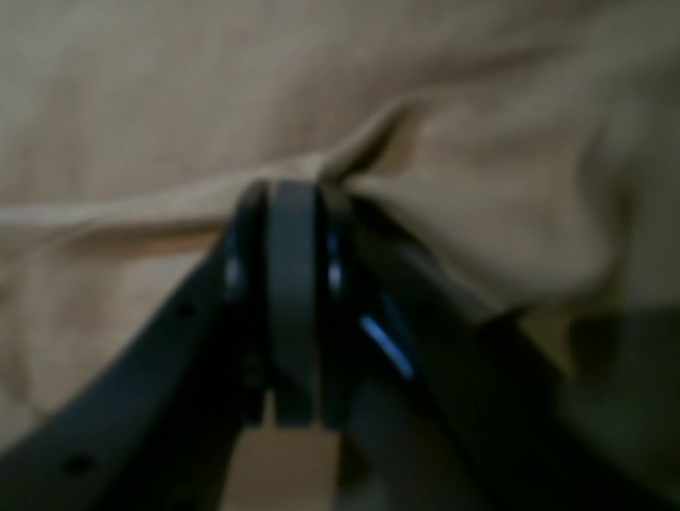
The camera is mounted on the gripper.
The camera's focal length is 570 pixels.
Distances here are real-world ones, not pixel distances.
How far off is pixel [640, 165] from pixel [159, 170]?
The straight-line distance between pixel [159, 170] and pixel [640, 165] is 0.135 m.
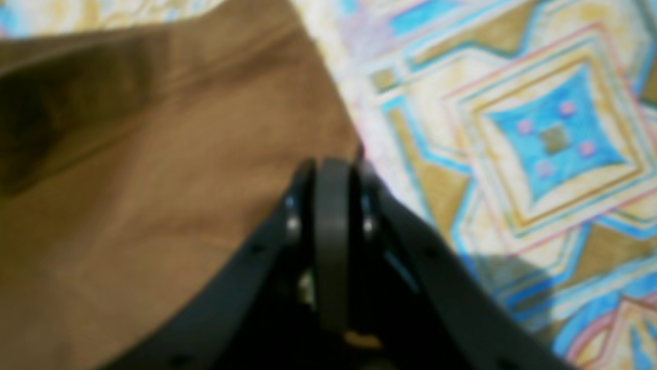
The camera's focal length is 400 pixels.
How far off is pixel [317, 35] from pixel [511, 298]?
The straight-line distance between pixel [511, 298] and pixel [317, 35] is 0.089 m.
